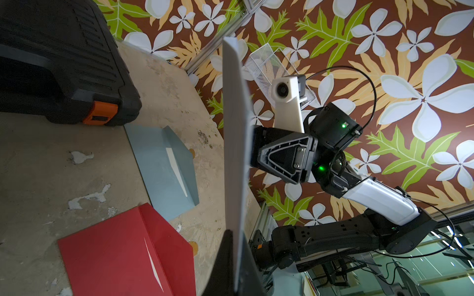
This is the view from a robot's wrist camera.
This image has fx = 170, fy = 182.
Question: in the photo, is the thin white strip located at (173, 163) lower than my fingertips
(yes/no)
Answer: No

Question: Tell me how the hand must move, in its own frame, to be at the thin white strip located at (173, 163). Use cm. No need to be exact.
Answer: Left: 16cm; down: 15cm; forward: 30cm

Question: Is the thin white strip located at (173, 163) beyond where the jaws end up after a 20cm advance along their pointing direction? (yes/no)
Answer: Yes

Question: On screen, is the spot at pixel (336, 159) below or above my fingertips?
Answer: Above

